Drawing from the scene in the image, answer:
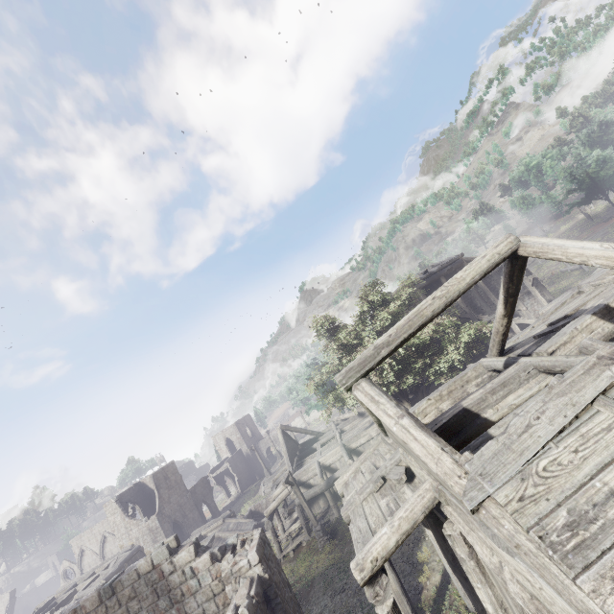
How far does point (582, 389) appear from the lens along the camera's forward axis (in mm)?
3945

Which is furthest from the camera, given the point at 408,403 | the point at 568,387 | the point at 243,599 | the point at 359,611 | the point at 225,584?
the point at 408,403

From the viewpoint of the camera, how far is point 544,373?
8398mm

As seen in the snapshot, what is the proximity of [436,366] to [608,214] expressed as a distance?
56.9 meters

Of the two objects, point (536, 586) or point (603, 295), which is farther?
point (603, 295)

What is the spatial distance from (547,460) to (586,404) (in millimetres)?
889

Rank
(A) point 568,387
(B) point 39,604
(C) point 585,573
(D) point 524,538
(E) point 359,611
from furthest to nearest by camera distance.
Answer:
(B) point 39,604 > (E) point 359,611 > (A) point 568,387 > (D) point 524,538 > (C) point 585,573

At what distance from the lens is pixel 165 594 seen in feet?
32.1

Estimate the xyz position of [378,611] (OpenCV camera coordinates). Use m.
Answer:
(1.38, 5.88, 5.93)

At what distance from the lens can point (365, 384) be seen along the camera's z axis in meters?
6.39

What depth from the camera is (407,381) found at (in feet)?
57.9

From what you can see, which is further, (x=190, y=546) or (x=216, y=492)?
(x=216, y=492)

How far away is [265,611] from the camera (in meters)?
9.02

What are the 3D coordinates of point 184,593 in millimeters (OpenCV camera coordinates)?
(-3907, 9146, 9805)

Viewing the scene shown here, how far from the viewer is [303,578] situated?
17344mm

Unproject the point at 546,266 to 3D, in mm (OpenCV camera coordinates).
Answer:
(37717, -6425, 48375)

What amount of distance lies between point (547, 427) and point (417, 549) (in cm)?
1396

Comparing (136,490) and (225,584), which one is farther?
(136,490)

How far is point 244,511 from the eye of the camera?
125 feet

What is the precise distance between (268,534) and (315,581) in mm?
10216

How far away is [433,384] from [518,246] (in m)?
21.4

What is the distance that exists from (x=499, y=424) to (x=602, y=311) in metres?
5.35

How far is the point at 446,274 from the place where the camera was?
2545cm
